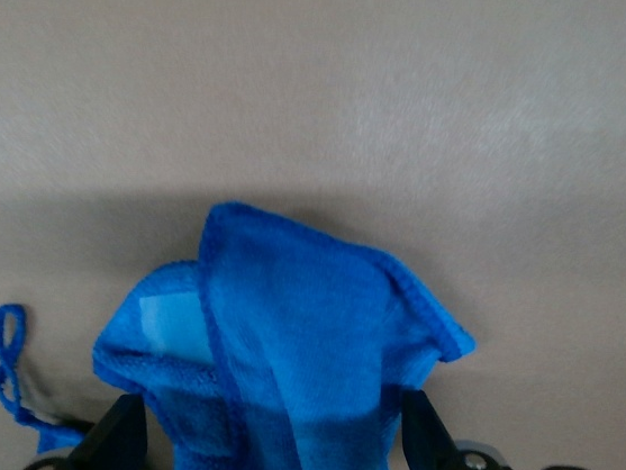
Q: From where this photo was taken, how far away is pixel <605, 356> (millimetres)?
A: Close to 158 millimetres.
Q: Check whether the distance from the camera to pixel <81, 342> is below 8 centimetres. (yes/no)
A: no
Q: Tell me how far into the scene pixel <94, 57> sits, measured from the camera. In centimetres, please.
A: Close to 15.1 centimetres.
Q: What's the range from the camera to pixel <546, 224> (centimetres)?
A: The depth is 15.3 centimetres.
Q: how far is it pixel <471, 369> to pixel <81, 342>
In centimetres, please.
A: My estimate is 14.7 centimetres.
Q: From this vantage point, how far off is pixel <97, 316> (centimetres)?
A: Estimated at 16.2 centimetres.
